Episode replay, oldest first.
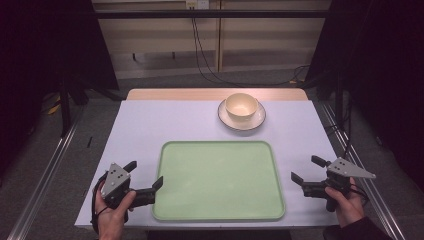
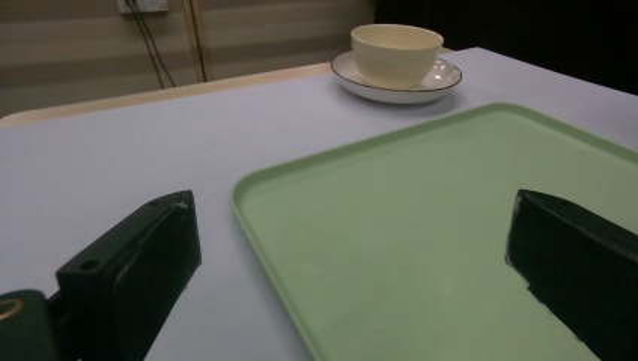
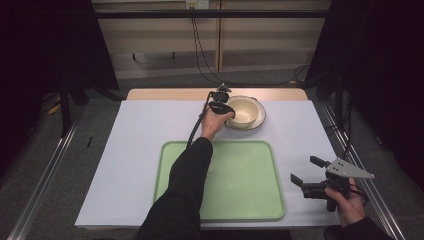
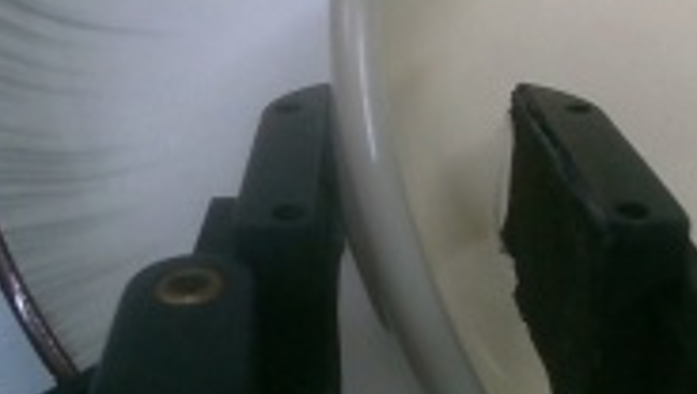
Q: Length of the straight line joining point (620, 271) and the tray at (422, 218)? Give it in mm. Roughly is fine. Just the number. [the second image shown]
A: 195
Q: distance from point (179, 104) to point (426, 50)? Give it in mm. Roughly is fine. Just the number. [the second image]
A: 311
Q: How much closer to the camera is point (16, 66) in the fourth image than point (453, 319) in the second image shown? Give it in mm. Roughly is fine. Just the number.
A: 90
